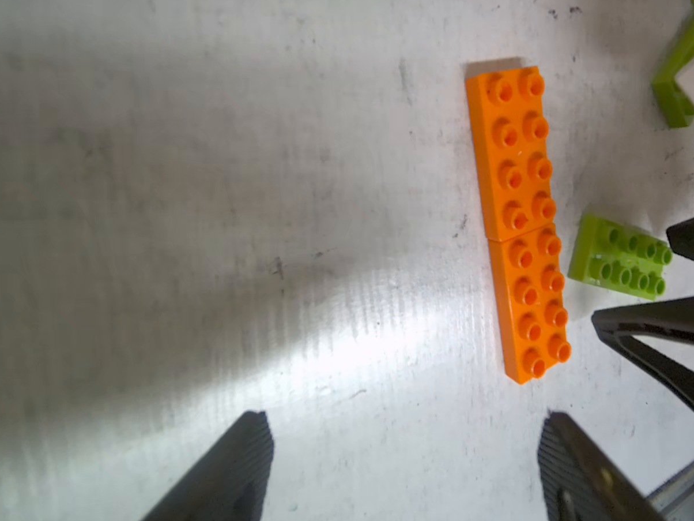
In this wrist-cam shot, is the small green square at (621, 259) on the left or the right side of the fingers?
right
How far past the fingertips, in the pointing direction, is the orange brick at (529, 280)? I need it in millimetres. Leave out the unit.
76
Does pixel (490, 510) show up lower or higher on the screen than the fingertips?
lower
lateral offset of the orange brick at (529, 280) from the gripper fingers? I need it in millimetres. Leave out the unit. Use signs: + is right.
54
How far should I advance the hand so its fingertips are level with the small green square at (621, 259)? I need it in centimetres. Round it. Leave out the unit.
10
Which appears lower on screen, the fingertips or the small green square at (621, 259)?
the fingertips
